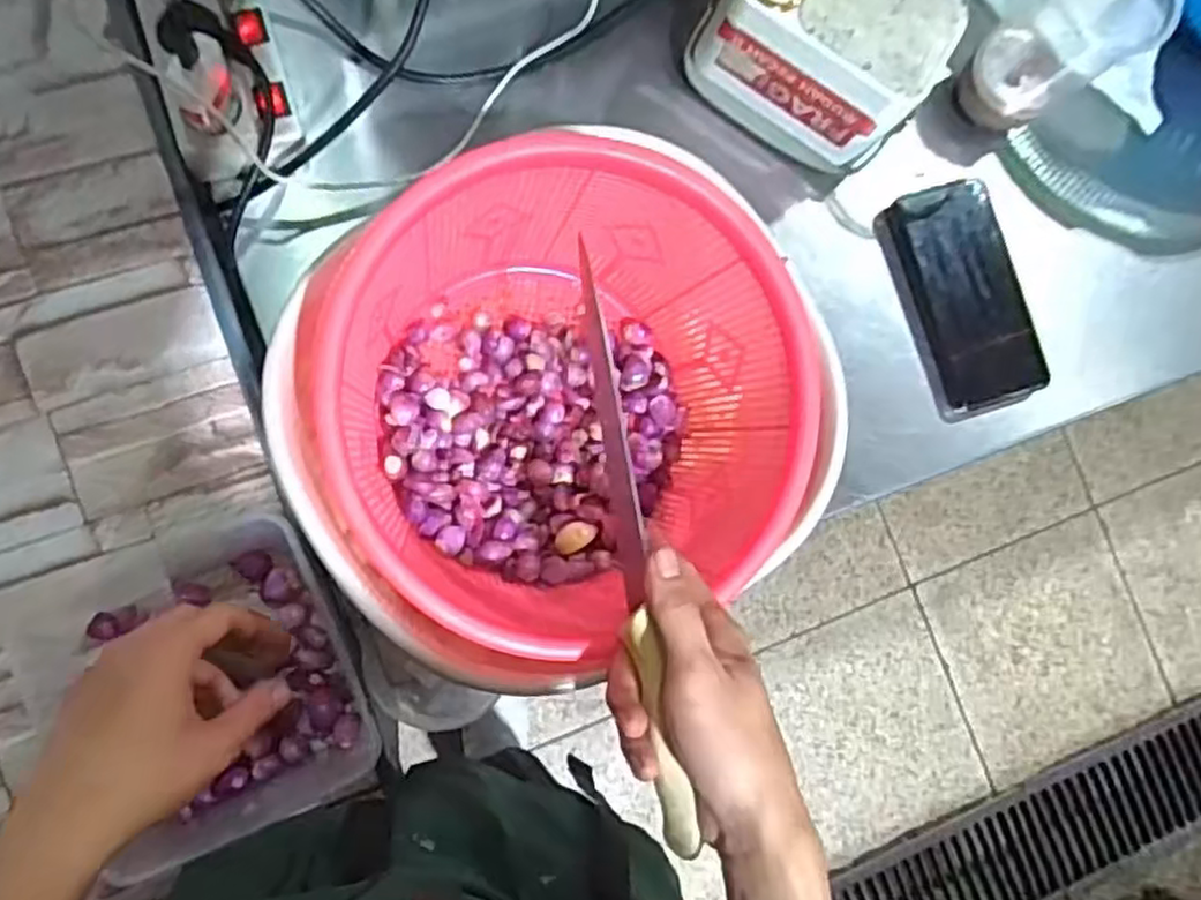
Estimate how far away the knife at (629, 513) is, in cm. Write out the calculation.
Opposite edges: (578, 243), (689, 862)
Real size parallel to the image plane ≈ 30.3 cm
Apparent size = sqrt((689 - 578)^2 + (862 - 243)^2) = 629 px
Focal length ≈ 830 px
Depth = focal length * real size / apparent size = 830 * 30.3 / 629 = 40.0 cm
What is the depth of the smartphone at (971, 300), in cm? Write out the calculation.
Opposite edges: (922, 190), (1002, 407)
Real size parallel to the image plane ≈ 17.1 cm
Apparent size = sqrt((1002 - 922)^2 + (407 - 190)^2) = 231 px
Depth = focal length * real size / apparent size = 830 * 17.1 / 231 = 61.4 cm
